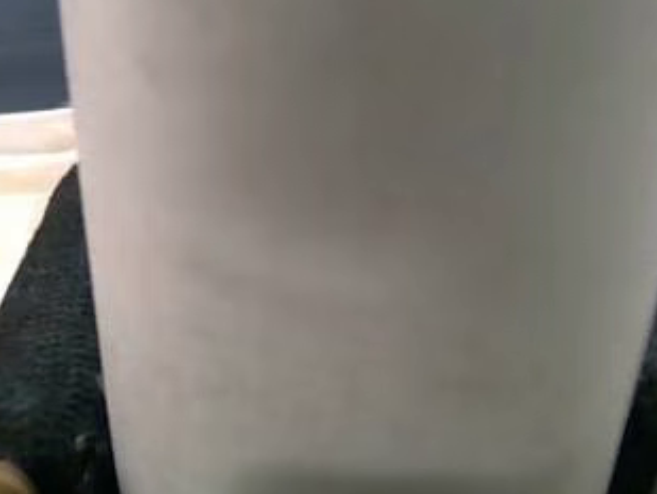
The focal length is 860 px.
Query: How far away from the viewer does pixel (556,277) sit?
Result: 6.3 cm.
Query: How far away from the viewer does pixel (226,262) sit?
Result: 6.1 cm.
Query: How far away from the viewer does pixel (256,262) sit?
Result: 6.0 cm.
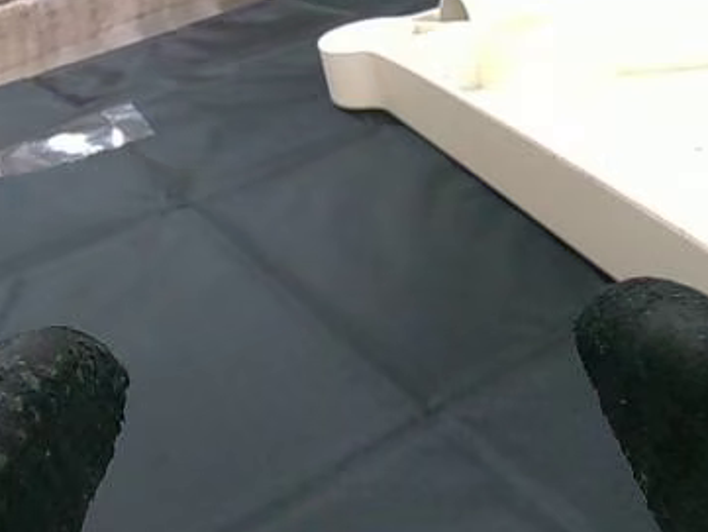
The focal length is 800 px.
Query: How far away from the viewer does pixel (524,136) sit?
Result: 29.3 cm.
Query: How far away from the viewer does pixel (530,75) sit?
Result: 39.8 cm.
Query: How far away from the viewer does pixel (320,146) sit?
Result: 39.4 cm.
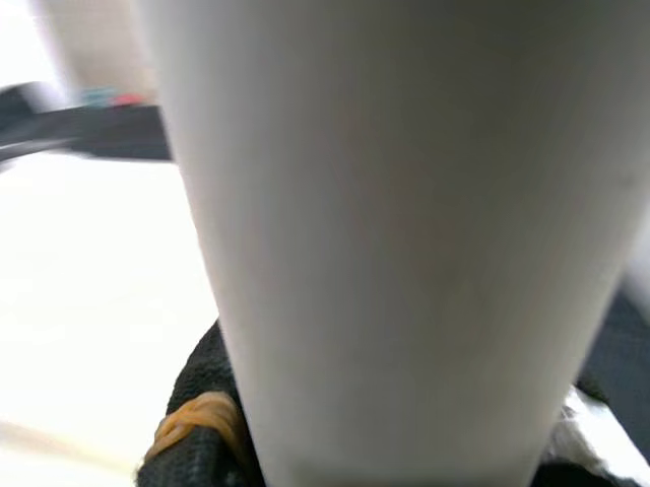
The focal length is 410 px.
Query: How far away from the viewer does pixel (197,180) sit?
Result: 6.3 cm.
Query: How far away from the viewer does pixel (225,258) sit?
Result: 6.2 cm.
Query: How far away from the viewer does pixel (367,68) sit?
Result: 5.2 cm.
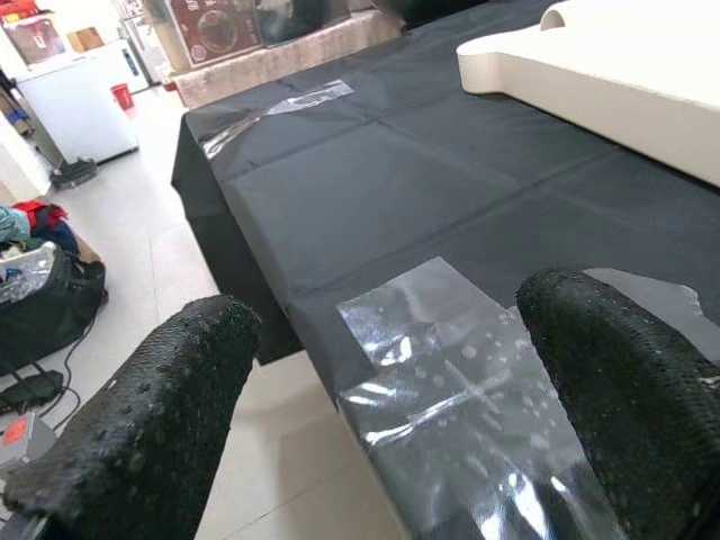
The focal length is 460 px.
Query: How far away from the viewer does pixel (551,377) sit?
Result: 9.6 cm.
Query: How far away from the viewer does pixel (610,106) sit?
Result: 25.4 cm.
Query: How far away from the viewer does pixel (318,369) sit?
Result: 17.5 cm.
